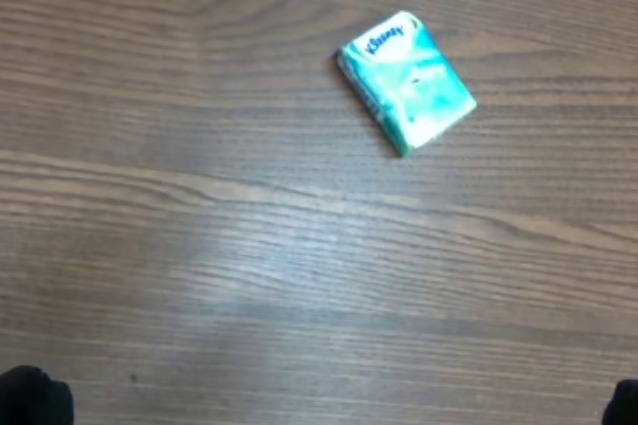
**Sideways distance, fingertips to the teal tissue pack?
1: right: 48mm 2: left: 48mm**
1

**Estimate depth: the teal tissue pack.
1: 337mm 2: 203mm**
1

